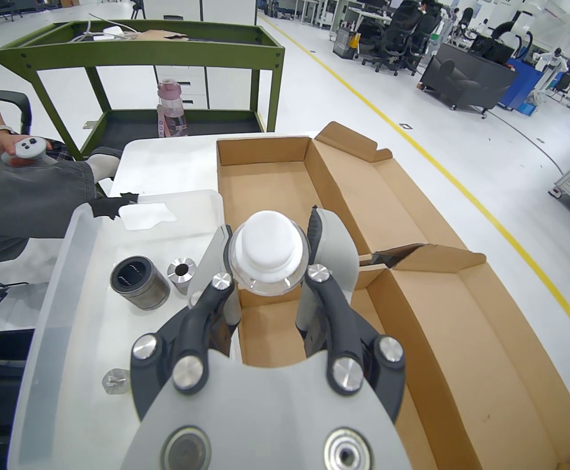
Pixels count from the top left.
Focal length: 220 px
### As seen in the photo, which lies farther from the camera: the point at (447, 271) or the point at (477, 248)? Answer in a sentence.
I think the point at (477, 248).

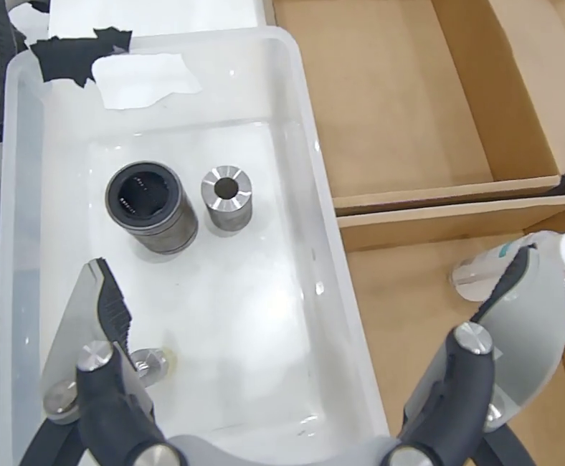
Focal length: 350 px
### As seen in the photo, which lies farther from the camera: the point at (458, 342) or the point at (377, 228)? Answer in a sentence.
I think the point at (377, 228).

